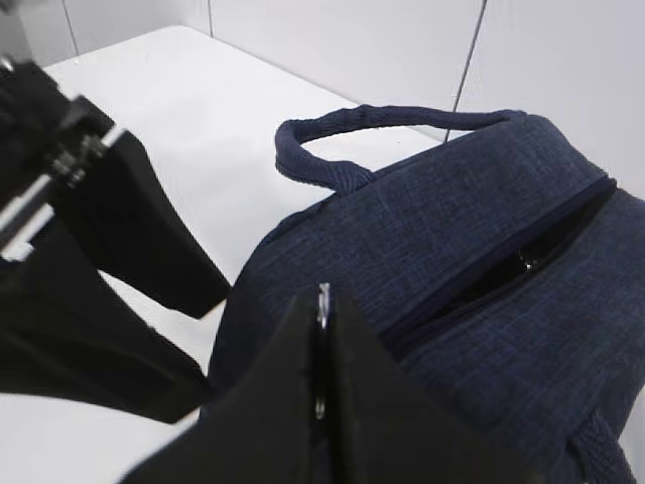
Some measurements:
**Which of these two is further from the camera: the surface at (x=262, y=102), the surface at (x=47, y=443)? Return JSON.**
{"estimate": "surface at (x=262, y=102)"}

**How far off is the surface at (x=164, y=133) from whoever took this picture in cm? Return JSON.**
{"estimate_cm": 57.5}

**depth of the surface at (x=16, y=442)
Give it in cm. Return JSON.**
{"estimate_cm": 31.6}

